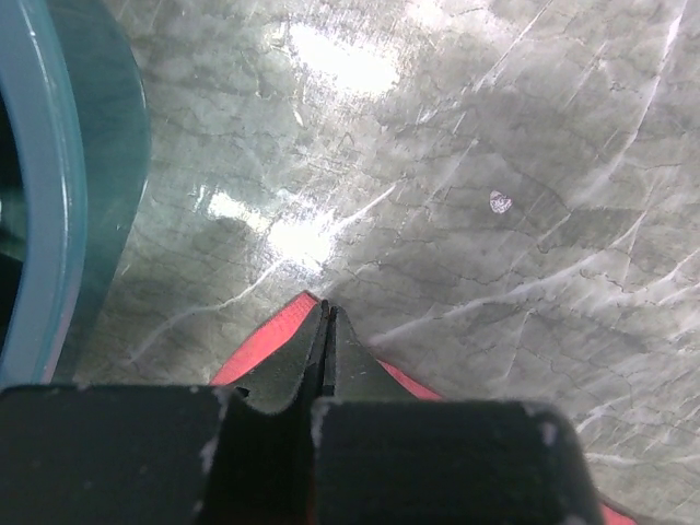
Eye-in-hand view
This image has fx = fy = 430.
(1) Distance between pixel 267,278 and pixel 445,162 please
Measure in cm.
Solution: 7.3 centimetres
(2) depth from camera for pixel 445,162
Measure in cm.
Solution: 13.3 centimetres
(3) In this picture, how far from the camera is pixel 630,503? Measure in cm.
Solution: 16.4 centimetres
